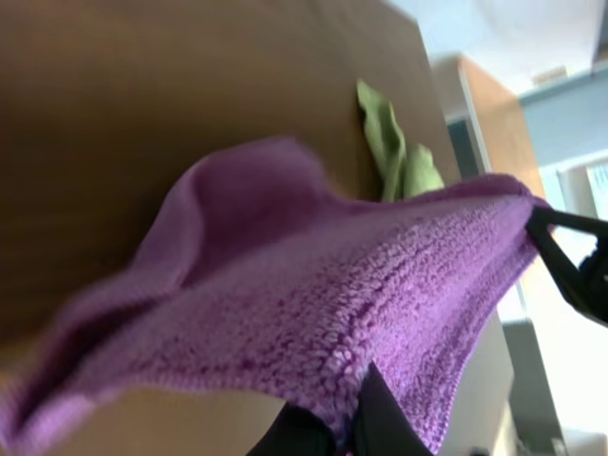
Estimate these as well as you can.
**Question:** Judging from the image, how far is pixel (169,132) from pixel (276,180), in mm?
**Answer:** 89 mm

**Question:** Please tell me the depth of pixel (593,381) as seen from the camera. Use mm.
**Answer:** 3096 mm

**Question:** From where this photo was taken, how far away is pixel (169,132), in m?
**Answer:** 0.284 m

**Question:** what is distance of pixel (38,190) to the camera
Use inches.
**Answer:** 8.4 in

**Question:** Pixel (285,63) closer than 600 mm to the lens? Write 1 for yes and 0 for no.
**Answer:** 1

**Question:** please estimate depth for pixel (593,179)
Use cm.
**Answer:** 323.5 cm

